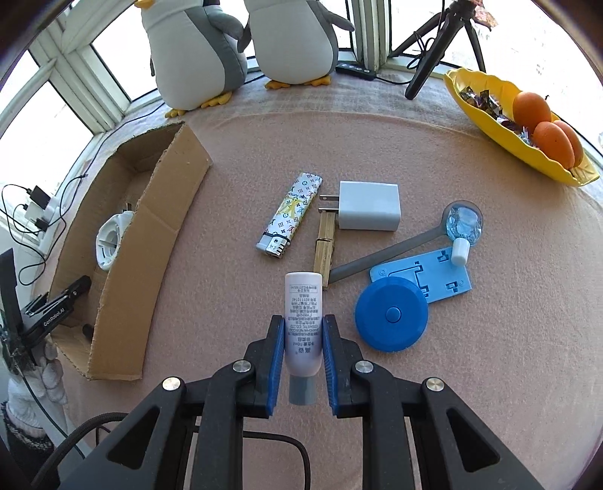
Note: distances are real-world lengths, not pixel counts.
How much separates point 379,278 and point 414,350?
0.058 metres

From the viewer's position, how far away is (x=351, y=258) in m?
0.173

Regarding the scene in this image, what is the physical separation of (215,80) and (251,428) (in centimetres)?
45.0

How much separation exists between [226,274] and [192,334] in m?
0.060

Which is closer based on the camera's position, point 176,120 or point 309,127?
point 309,127

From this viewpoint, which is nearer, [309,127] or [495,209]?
[495,209]

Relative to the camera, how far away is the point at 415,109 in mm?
229

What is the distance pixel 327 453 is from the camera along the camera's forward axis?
0.404 ft

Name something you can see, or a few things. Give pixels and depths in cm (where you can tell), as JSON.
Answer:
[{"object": "patterned lighter", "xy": [290, 217], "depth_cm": 18.3}, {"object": "grey spoon", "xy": [394, 251], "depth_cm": 16.5}, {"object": "cardboard box", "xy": [151, 241], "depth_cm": 17.1}, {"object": "wooden clothespin", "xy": [324, 245], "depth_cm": 16.7}, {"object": "yellow dish", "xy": [501, 109]}, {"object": "white charger", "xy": [368, 205], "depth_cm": 16.2}]

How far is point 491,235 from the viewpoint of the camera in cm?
15.7

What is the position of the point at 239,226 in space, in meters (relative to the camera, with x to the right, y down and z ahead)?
(-0.056, -0.031, 0.201)

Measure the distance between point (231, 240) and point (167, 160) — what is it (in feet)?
0.319

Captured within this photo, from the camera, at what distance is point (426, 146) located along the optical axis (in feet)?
0.663

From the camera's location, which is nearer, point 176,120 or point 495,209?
point 495,209

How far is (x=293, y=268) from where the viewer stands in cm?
17.8

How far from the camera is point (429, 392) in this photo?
2.42 inches

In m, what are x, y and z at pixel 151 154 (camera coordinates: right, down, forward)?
(-0.201, -0.143, 0.239)

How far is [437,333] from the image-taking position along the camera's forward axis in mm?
142
